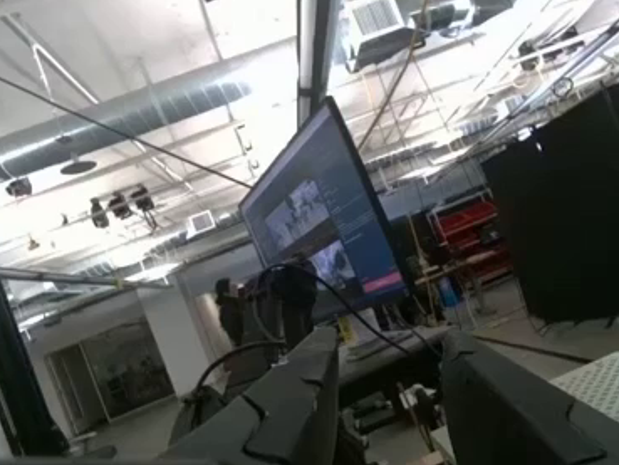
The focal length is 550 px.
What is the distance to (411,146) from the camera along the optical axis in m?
4.774

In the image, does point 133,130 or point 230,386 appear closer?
point 230,386

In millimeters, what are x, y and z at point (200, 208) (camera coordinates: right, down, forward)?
(-925, -197, 4721)

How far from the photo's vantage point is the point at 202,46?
11.046 ft

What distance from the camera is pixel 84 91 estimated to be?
11.070 ft

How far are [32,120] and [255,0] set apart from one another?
1.537 m

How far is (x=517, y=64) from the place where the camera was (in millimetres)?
4700

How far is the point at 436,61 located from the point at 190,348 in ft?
10.375

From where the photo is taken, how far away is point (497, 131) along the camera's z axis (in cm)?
490.4

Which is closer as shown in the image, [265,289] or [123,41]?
[265,289]

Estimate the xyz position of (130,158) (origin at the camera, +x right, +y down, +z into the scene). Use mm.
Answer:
(-1354, -555, 4219)

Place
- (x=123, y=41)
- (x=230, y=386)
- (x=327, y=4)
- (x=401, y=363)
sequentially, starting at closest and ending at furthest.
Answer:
1. (x=230, y=386)
2. (x=401, y=363)
3. (x=327, y=4)
4. (x=123, y=41)

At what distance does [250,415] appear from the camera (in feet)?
0.224

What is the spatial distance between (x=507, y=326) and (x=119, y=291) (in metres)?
3.520

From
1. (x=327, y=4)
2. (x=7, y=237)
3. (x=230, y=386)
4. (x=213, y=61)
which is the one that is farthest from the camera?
(x=7, y=237)

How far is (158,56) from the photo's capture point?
3.308 meters

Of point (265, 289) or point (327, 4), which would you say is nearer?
point (265, 289)

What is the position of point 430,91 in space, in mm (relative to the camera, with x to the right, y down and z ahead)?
(1030, -1192, 4612)

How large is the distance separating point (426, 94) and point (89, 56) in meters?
2.707

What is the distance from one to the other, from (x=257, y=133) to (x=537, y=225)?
246.0cm

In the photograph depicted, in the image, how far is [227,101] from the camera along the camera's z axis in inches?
137.22

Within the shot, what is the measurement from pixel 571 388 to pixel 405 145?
4.371 meters

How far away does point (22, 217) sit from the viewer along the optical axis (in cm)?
421.7
